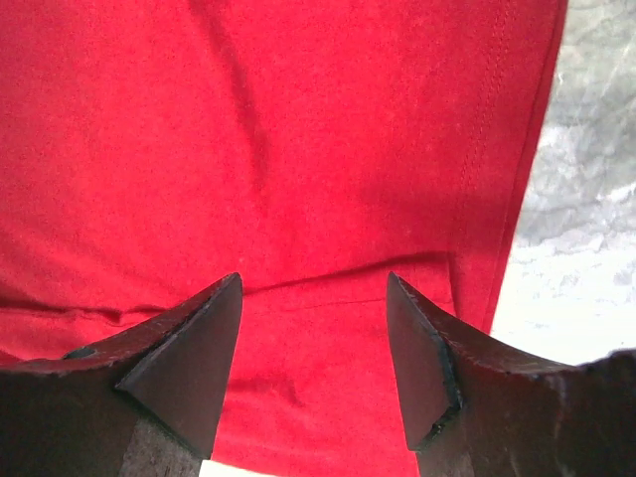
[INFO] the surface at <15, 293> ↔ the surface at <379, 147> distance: 25.0 centimeters
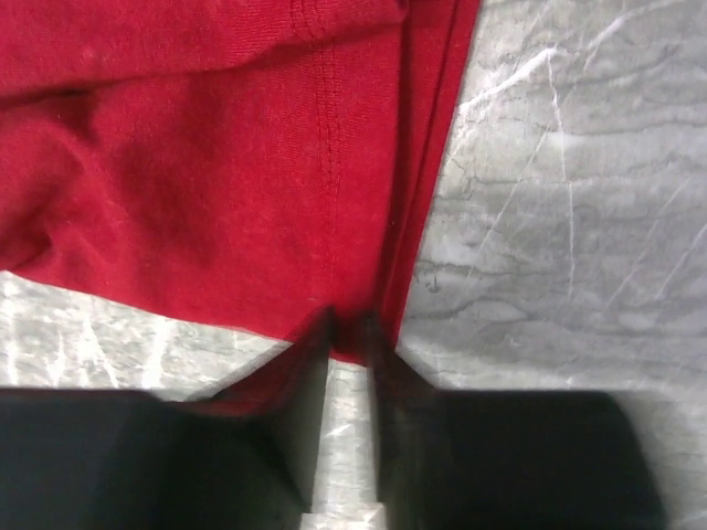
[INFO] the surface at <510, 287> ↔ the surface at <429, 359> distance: 4.1 centimeters
